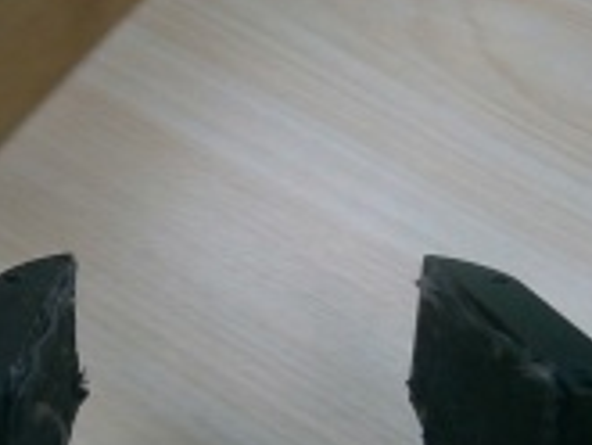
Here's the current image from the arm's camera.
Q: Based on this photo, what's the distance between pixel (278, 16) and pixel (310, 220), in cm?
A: around 5.6 centimeters
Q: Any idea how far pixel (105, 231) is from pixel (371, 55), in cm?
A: around 7.4 centimeters
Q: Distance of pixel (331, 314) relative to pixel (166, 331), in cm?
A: around 3.1 centimeters
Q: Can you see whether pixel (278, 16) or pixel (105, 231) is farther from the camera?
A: pixel (278, 16)
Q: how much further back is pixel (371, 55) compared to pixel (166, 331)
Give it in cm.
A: around 4.0 centimeters
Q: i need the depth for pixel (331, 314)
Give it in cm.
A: around 14.8 centimeters
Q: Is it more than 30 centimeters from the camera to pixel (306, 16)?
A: nope
